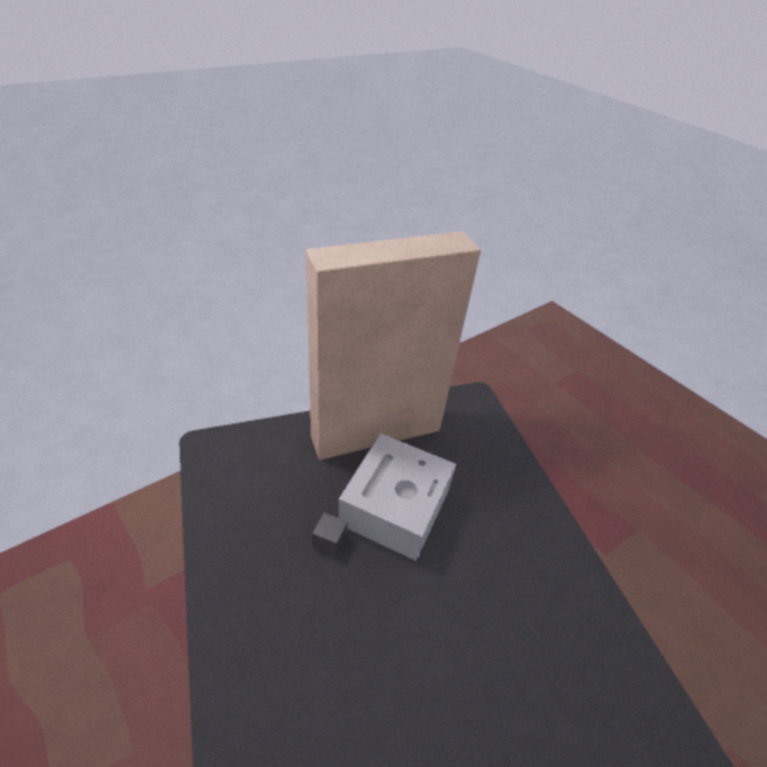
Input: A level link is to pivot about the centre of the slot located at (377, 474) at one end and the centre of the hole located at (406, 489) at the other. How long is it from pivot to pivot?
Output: around 3.1 cm
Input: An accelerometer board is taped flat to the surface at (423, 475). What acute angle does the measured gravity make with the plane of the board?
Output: around 90°
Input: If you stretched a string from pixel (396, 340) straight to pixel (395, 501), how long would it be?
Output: around 15.2 cm
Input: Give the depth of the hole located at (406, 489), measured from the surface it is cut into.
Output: around 1.2 cm
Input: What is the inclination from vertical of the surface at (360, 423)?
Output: around 0°
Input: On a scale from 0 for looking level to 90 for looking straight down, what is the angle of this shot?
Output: around 44°
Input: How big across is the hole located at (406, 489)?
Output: around 2.2 cm
